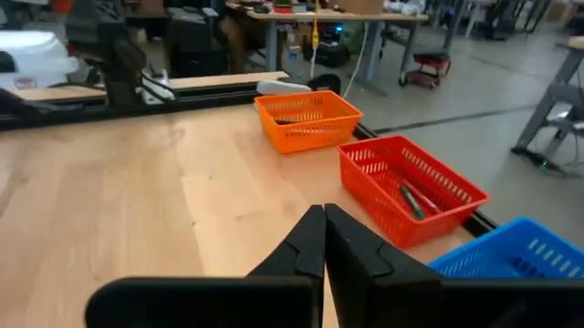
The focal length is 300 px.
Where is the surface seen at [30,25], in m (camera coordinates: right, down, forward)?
(-1.799, -0.960, 2.007)

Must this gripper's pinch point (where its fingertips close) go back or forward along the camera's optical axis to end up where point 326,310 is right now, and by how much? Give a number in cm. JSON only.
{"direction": "forward", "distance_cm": 15.2}

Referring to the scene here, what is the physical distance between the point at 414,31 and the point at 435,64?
19.93 inches

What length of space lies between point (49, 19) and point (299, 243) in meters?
3.07

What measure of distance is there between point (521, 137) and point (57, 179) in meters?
2.83

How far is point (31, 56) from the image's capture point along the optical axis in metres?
1.65

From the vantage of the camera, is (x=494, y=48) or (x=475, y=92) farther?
(x=494, y=48)

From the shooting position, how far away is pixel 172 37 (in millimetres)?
2324

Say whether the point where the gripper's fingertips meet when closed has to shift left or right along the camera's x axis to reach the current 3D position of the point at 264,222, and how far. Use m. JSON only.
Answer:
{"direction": "left", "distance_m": 0.044}

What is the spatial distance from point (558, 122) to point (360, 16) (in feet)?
5.76

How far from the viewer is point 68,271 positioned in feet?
0.89

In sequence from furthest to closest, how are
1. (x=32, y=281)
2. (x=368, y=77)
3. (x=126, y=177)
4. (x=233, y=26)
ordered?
(x=368, y=77) → (x=233, y=26) → (x=126, y=177) → (x=32, y=281)

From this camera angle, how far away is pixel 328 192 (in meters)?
0.40

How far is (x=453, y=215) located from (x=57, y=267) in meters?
0.39

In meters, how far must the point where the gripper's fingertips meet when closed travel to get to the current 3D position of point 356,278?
0.04

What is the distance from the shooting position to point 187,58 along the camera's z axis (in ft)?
7.96

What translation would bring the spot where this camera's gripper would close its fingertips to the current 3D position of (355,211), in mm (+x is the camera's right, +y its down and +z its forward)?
(67, 39, 259)

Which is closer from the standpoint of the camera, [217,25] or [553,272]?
[553,272]

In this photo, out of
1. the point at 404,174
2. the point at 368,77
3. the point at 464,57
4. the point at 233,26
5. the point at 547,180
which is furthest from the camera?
the point at 464,57

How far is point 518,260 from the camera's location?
0.987ft

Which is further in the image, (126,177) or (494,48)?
(494,48)

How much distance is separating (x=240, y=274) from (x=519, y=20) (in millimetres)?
7537

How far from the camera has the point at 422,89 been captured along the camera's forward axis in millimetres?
3313

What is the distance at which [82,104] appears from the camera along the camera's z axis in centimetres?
51.4

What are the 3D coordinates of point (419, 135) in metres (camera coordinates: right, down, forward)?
(1.023, -0.251, 2.397)

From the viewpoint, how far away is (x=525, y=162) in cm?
216.8

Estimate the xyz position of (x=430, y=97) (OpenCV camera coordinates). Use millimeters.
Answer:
(1463, -739, 3146)
